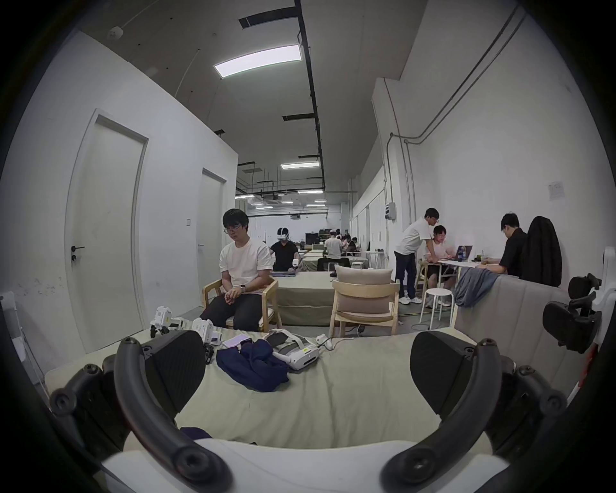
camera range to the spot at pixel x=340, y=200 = 8.04 m.
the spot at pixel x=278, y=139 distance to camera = 6.52 m.
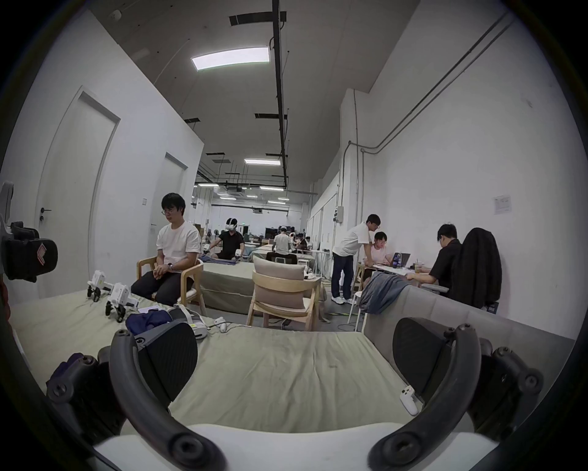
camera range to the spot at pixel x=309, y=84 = 3.62 m.
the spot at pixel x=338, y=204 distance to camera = 4.30 m.
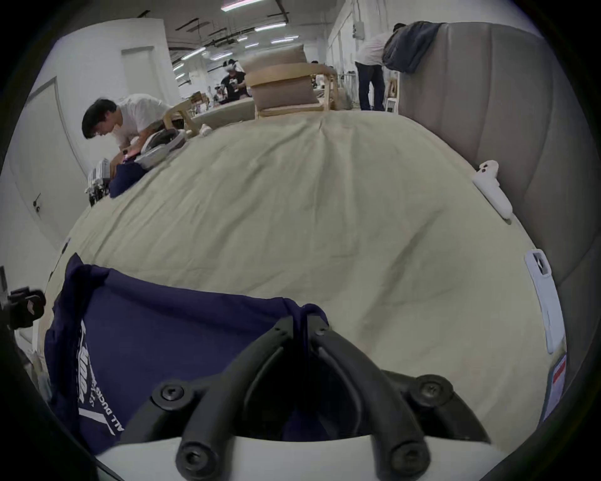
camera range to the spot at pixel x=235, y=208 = 0.22 m.
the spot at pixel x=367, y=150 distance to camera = 0.29 m.
